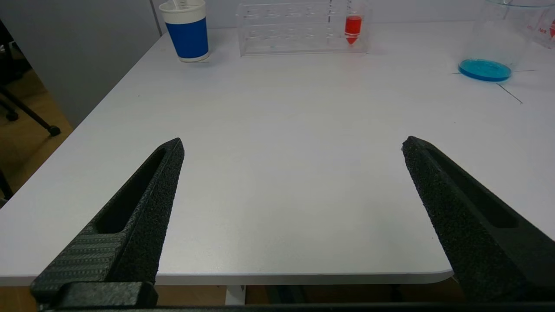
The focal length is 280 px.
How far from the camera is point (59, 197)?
0.283m

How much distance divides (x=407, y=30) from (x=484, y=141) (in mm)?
389

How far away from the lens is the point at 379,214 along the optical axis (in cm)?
25.0

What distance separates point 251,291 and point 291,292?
34mm

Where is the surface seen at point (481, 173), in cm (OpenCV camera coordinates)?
(20.9, 2.0, 28.0)

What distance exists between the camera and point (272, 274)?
21.6 cm

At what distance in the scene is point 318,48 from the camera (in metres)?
0.539

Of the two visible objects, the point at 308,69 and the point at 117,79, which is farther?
the point at 117,79

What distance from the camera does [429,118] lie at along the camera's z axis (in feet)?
1.163

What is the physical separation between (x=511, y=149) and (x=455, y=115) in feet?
0.245

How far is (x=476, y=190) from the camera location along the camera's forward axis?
3.45 inches

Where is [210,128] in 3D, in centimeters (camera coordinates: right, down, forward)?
(-8.2, -3.3, 36.1)

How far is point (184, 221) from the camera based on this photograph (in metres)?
0.255

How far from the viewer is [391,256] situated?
221 millimetres

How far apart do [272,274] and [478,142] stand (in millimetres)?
276

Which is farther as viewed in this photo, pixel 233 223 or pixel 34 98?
pixel 34 98

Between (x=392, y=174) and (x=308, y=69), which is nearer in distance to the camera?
(x=392, y=174)

